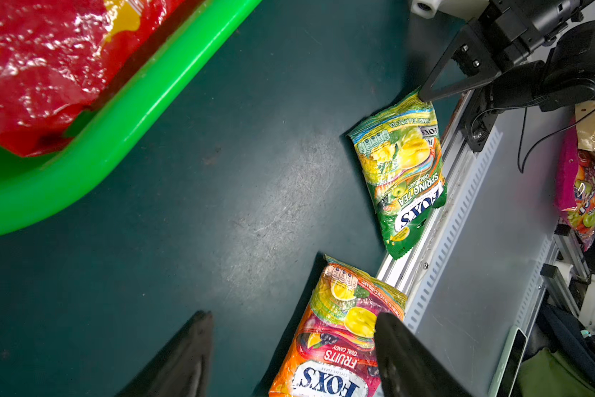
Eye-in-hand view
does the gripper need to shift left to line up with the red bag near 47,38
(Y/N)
Y
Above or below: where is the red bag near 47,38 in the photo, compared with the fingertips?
above
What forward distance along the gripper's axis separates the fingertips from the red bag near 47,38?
1.9 in
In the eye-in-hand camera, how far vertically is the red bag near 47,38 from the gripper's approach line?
3.8 in up
